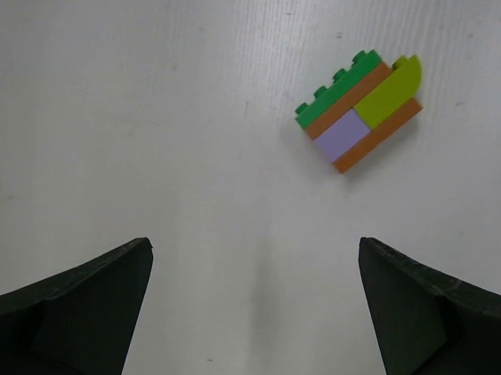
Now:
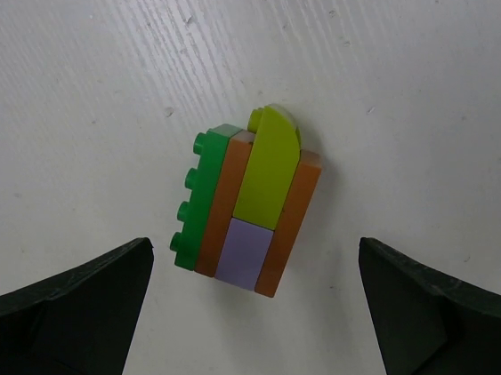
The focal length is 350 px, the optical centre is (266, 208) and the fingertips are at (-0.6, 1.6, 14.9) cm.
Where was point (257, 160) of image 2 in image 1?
[389, 82]
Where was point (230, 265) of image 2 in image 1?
[328, 138]
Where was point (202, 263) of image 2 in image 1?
[311, 128]
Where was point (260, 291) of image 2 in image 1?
[336, 165]
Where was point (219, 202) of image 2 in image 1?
[348, 96]
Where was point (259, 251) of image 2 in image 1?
[353, 138]
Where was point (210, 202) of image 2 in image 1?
[342, 94]
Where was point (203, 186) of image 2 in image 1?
[344, 82]
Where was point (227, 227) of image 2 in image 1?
[343, 113]
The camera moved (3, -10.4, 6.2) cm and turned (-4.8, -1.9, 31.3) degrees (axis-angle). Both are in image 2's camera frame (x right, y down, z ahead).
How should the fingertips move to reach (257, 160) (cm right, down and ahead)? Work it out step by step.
Same point in image 1: (389, 82)
Lens distortion: small
With the camera's turn undone = (389, 82) rotated by (4.8, 1.9, -31.3) degrees = (311, -4)
Parallax in y = -4 − 160 = -164 px
Pixels from centre = -4 − 208 = -212 px
Depth = (focal length × move down − pixels from centre × move ahead) / parallax = (350 × (-10.4) − (-212) × 6.2) / (-164) = (-3640 − (-1314.4)) / (-164) = -2325.6 / (-164) = 14.2 cm
Right of the camera = (x − centre x) × depth / focal length = (257 − 266) × 14.2 / 350 = -0.4 cm
Down from the camera = (y − centre y) × depth / focal length = (160 − 208) × 14.2 / 350 = -1.9 cm
Offset = (right, down, depth) − fingertips = (-0.4, -1.9, 14.2) − (-0.6, 1.6, 14.9) = (0.2, -3.5, -0.7) cm
Would the fingertips close on that exact spot? no
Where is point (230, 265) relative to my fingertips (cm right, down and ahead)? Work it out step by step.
Same point in image 1: (328, 138)
Lens distortion: small
With the camera's turn undone = (328, 138) rotated by (4.8, 1.9, -31.3) degrees = (286, 82)
Parallax in y = 82 − 265 = -183 px
Pixels from centre = 82 − 208 = -126 px
Depth = (focal length × move down − pixels from centre × move ahead) / parallax = (350 × (-10.4) − (-126) × 6.2) / (-183) = (-3640 − (-781.2)) / (-183) = -2858.8 / (-183) = 15.6 cm
Right of the camera = (x − centre x) × depth / focal length = (230 − 266) × 15.6 / 350 = -1.6 cm
Down from the camera = (y − centre y) × depth / focal length = (265 − 208) × 15.6 / 350 = 2.5 cm
Offset = (right, down, depth) − fingertips = (-1.6, 2.5, 15.6) − (-0.6, 1.6, 14.9) = (-1.0, 0.9, 0.7) cm
Would the fingertips close on that exact spot? maybe
